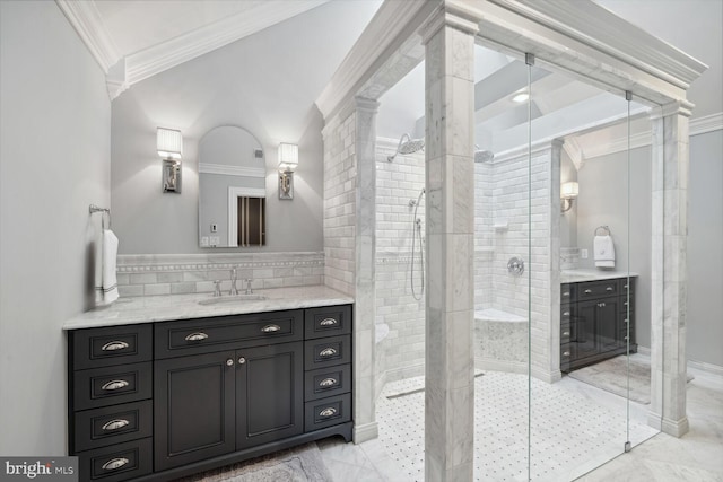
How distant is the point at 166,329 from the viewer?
1771 millimetres

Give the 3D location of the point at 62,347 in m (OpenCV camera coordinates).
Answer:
(-1.50, 0.53, 1.58)

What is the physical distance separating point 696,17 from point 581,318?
2472 mm

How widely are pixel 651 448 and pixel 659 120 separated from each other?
2.35 metres

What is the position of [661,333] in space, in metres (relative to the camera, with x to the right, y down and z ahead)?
(2.23, 0.69, 2.33)

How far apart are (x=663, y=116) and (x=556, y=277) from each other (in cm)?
146

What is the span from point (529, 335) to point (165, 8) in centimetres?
315

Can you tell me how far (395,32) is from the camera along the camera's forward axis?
1.65 metres

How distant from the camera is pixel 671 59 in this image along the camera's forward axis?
213 centimetres

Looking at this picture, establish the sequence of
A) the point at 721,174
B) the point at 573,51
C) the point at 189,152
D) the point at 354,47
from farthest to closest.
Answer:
the point at 721,174 > the point at 189,152 > the point at 354,47 > the point at 573,51

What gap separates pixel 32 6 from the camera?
1.30 m

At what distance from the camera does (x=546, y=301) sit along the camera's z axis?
2178 mm

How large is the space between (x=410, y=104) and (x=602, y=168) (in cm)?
192

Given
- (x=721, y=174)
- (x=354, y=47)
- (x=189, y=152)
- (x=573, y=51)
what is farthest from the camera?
(x=721, y=174)

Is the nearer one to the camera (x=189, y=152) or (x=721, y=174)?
(x=189, y=152)

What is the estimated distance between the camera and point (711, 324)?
3.19 meters

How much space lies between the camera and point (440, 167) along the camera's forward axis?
1.35 meters

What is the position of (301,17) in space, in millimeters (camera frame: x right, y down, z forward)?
(-551, -2040, 2859)

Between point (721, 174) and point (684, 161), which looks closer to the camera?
point (684, 161)

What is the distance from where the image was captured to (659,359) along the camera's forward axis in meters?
2.34

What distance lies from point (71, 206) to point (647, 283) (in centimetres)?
384

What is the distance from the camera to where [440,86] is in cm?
134

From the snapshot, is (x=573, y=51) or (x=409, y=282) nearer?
(x=573, y=51)
